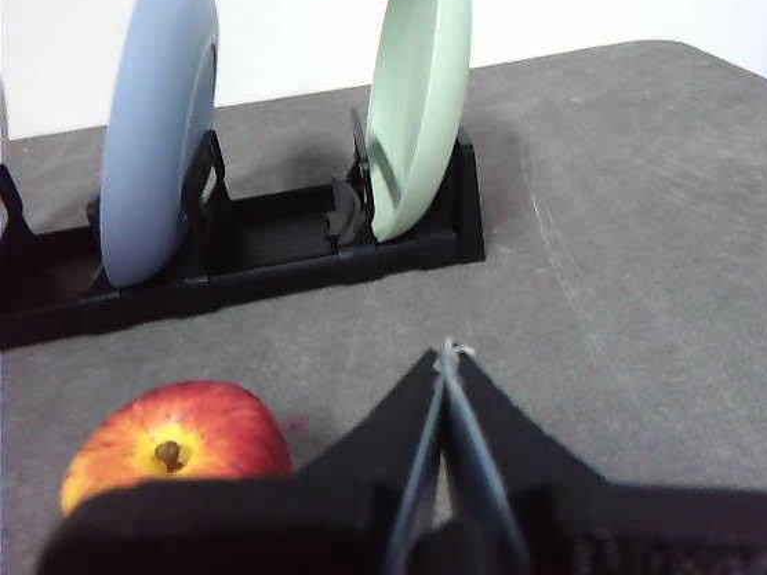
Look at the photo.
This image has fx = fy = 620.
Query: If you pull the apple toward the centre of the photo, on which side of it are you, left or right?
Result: right
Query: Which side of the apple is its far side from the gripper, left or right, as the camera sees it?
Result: left
